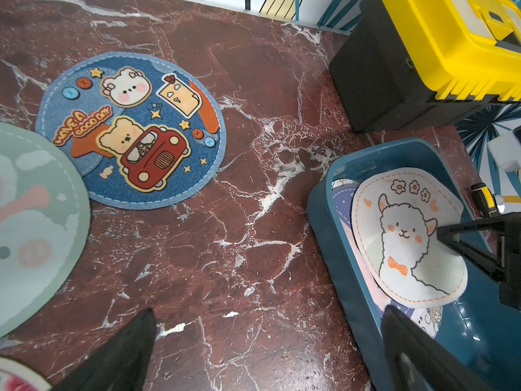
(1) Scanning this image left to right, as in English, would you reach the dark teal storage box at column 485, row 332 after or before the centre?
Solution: After.
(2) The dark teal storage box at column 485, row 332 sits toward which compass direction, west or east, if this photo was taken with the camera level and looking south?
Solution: West.
